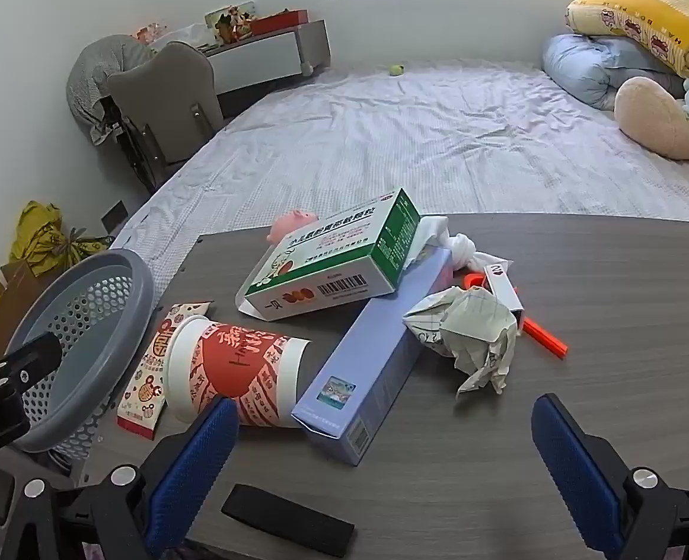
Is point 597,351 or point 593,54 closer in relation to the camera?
point 597,351

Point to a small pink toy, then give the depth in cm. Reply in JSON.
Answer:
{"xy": [290, 223], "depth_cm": 33.4}

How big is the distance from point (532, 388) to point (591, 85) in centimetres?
111.3

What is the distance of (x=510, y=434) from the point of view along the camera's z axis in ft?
0.606

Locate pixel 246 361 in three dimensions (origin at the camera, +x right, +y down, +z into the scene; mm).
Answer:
(-54, 44, 193)

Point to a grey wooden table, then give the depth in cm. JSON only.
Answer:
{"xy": [650, 328], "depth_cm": 20.4}

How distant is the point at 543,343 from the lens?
0.221 metres

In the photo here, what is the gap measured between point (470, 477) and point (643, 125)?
0.890 m

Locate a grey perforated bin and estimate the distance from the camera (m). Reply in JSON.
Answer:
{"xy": [81, 340], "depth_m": 0.431}

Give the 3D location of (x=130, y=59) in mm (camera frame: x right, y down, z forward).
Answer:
(-939, -951, 1148)

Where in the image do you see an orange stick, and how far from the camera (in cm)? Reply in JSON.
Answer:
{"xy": [546, 337], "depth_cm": 21.7}

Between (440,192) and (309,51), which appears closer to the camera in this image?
(440,192)

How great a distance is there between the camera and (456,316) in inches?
7.06

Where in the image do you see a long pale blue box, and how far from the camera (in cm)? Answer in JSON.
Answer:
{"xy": [372, 364], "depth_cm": 19.2}

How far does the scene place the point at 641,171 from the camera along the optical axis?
545 millimetres

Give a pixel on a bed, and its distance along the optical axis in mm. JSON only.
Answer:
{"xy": [443, 139], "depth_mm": 721}

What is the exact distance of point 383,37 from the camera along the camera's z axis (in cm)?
144.6

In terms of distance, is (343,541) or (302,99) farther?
(302,99)

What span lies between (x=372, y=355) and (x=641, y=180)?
692 millimetres

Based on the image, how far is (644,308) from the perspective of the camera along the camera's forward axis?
219mm

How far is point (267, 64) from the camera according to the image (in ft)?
4.124

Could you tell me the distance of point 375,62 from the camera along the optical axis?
5.038 ft

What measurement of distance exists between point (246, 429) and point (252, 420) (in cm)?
3.8
